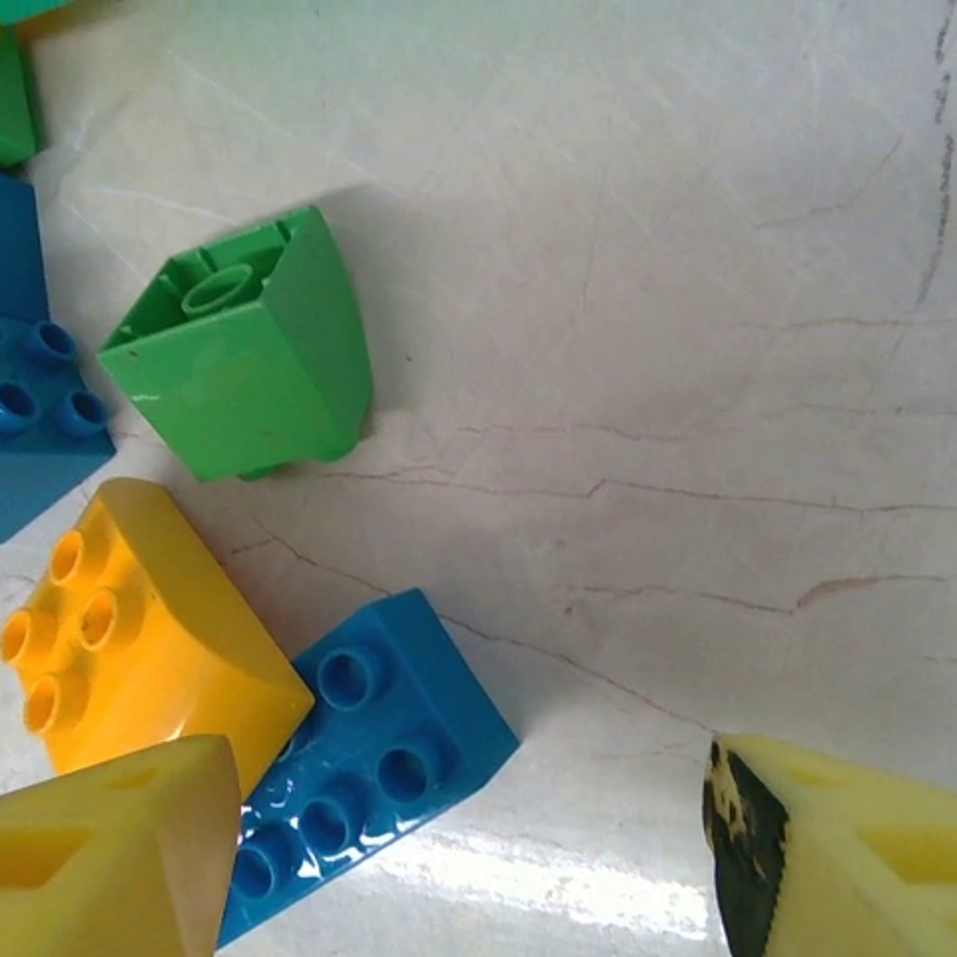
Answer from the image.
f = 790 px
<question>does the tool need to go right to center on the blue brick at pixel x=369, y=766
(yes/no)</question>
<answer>No</answer>
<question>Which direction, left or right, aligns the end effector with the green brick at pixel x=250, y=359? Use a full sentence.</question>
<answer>Relative to my fingers, the green brick at pixel x=250, y=359 is on my left.</answer>
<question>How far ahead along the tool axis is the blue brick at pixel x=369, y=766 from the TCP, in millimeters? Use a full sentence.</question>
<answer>In the gripper's forward direction, the gap from the tips to the blue brick at pixel x=369, y=766 measures 19 millimeters.</answer>
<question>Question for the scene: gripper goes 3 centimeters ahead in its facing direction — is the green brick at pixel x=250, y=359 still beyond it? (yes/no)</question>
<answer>Yes</answer>
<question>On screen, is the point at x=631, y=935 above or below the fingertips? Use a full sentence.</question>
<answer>The point at x=631, y=935 appears below the fingertips in the picture.</answer>
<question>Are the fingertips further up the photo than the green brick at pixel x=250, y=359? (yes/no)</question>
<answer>No.</answer>
